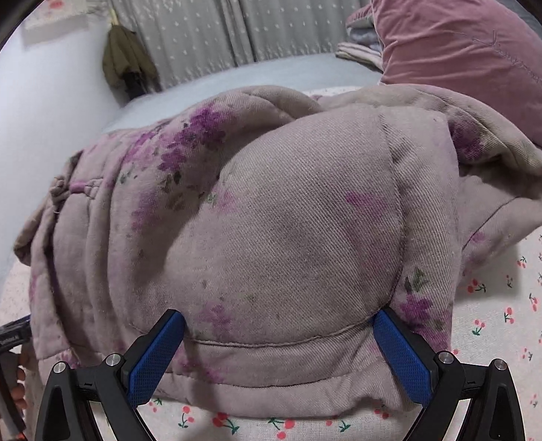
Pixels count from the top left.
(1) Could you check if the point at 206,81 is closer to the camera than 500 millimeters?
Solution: nope
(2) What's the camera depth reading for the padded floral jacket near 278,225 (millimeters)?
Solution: roughly 82 millimeters
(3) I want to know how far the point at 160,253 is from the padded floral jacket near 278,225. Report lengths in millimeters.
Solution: roughly 58 millimeters
